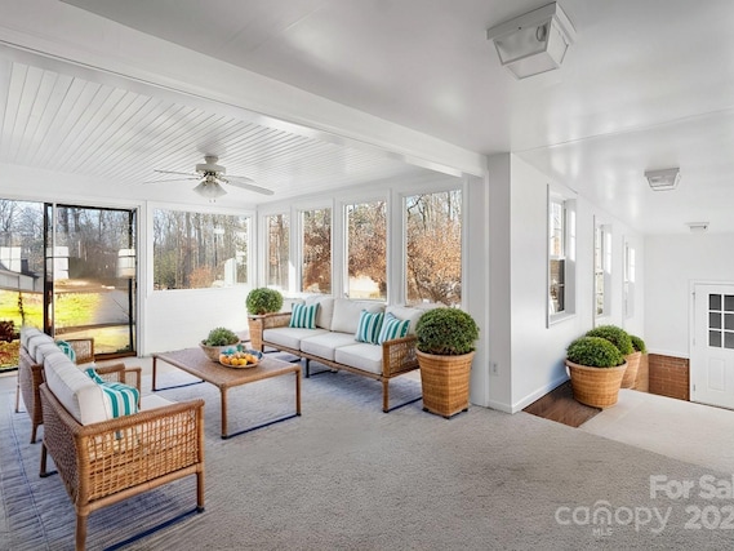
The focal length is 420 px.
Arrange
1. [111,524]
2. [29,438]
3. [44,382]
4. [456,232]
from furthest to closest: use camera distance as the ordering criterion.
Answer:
[456,232] > [29,438] > [44,382] > [111,524]

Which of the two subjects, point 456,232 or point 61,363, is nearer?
point 61,363

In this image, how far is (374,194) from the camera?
5410 mm

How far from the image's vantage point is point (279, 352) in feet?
19.9

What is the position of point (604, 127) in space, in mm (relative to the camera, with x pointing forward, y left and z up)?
(2852, -1620, 1012)

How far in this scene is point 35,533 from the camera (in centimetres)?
214

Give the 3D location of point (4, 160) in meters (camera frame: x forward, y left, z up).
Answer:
(4.69, 4.02, 1.27)

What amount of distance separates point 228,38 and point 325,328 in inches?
160

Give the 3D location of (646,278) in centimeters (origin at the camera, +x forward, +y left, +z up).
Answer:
(728, -488, -5)

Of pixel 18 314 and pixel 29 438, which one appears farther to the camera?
pixel 18 314

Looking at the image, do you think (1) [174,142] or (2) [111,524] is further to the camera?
(1) [174,142]

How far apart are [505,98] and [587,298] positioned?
3.67 metres

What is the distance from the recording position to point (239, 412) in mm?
3814

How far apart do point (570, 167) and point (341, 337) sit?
9.79ft

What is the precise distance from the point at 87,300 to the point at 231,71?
498 centimetres

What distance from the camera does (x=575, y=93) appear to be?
2356 millimetres

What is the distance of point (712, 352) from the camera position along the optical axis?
653 cm

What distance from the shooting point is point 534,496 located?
2476 mm

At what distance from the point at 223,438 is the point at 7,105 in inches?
111

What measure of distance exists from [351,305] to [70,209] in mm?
3955

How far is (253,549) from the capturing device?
6.66 feet

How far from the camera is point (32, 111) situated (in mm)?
3055

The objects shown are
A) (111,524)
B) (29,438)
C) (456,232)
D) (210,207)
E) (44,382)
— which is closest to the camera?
(111,524)
